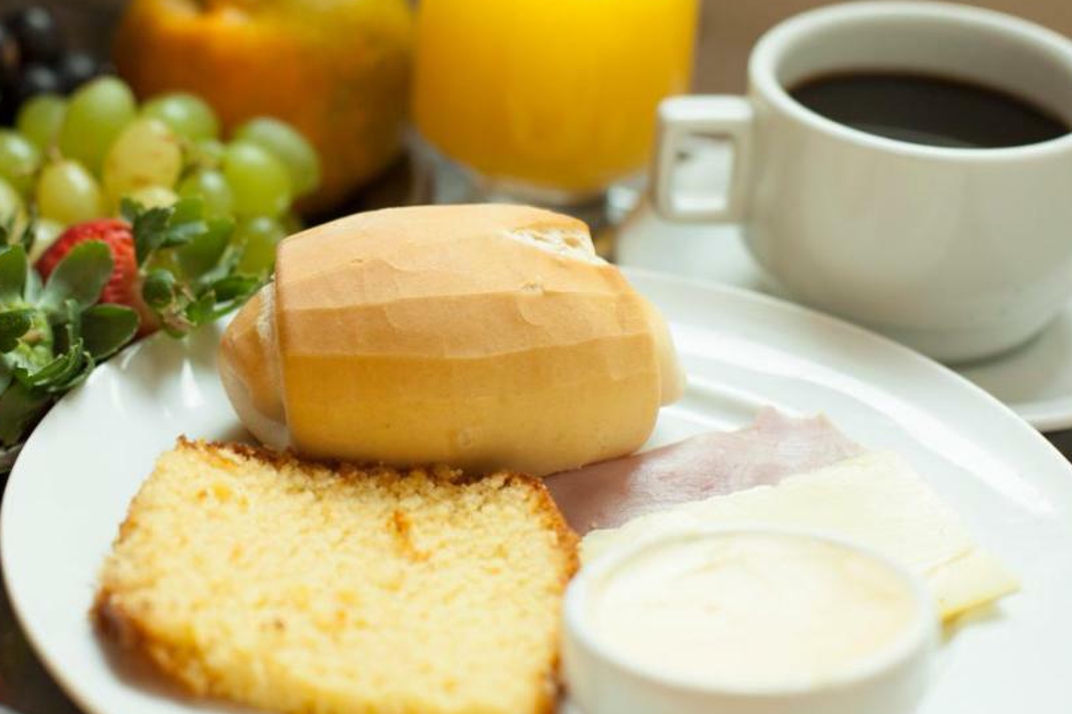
depth of pixel x=187, y=400: 533 millimetres
estimated depth of the crusty bread roll at x=450, y=345: 501 millimetres
farther from viewpoint the slice of yellow cake at x=352, y=599 vs the white cup at x=906, y=195: the white cup
depth at the cheese slice at x=855, y=516: 490 millimetres
camera proximity pixel x=666, y=692 vs pixel x=982, y=169: pixel x=666, y=692
real distance the crusty bread roll at x=450, y=345 to the cheese slice at x=855, y=516: 85 millimetres
lens-to-pixel x=431, y=676 distance: 449 millimetres
